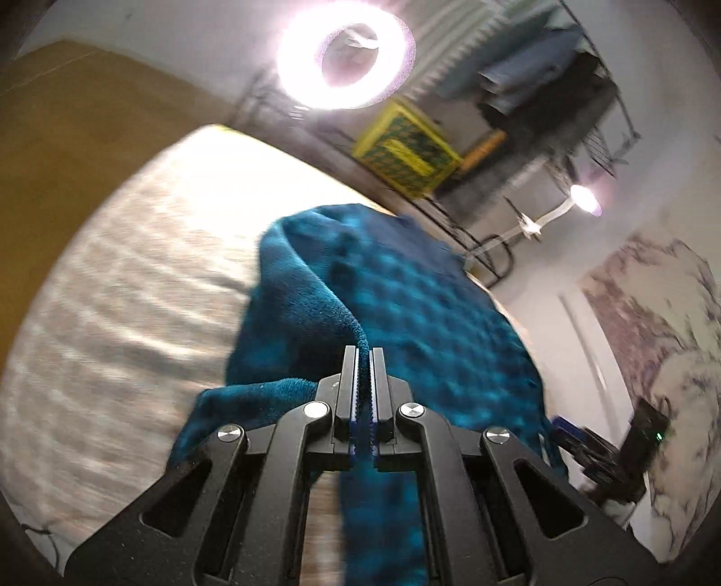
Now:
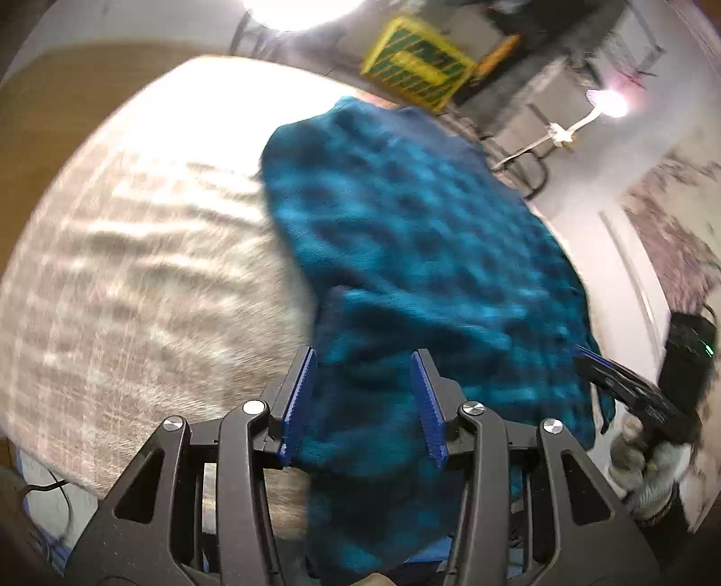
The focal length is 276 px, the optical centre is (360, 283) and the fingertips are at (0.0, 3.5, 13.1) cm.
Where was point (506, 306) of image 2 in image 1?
[474, 411]
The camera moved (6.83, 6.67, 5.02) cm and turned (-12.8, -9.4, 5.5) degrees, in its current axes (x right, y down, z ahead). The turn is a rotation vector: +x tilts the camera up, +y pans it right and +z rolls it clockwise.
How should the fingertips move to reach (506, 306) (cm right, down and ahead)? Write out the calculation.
Same point in image 1: (474, 411)
Lens distortion: too large to triangulate
Depth: about 31.7 cm
Right of the camera: about 18.6 cm
Down from the camera: about 2.9 cm
From the fingertips = (right, down, depth) - fingertips = (18.6, 2.9, 31.7) - (0.0, 3.5, 13.1) = (18.6, -0.6, 18.6) cm
Would closing now pinch that exact spot? no
